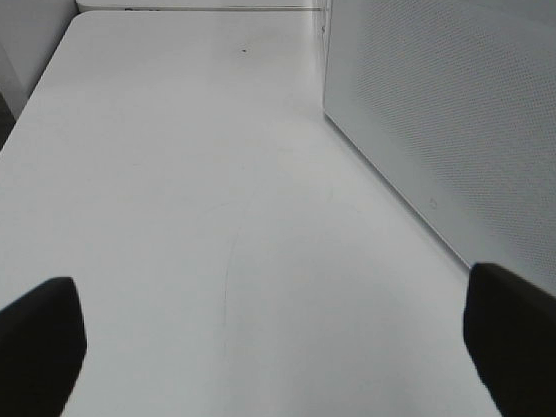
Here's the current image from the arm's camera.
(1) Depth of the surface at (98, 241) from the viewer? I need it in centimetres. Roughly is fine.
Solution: 44 centimetres or so.
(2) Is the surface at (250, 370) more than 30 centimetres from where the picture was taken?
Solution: yes
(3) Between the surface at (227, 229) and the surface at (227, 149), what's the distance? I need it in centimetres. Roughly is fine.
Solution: Just about 11 centimetres.
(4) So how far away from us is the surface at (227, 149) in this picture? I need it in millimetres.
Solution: The surface at (227, 149) sits about 516 millimetres away.
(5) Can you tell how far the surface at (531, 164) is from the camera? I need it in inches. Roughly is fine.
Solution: Approximately 12 inches.
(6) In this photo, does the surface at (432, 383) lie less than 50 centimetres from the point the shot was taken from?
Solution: yes
